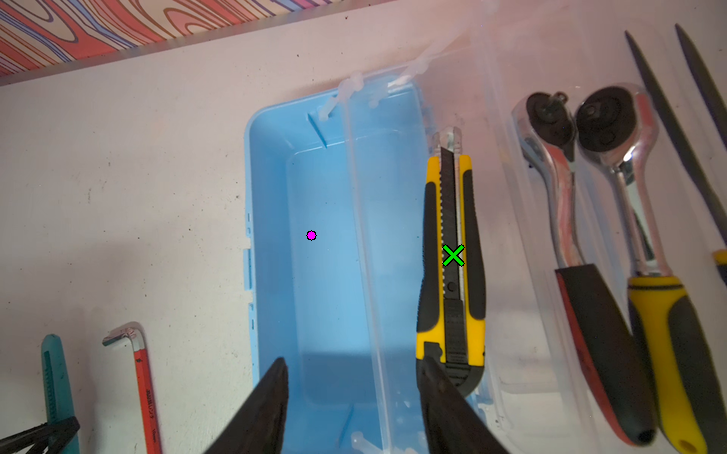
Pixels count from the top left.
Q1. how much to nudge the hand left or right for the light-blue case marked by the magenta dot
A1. 3.9 cm left

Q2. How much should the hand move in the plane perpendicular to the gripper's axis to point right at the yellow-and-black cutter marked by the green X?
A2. 6.6 cm right, 0.1 cm up

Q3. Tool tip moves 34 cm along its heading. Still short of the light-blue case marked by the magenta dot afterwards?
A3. no

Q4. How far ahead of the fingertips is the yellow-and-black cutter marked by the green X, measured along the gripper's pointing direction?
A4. roughly 7.1 cm

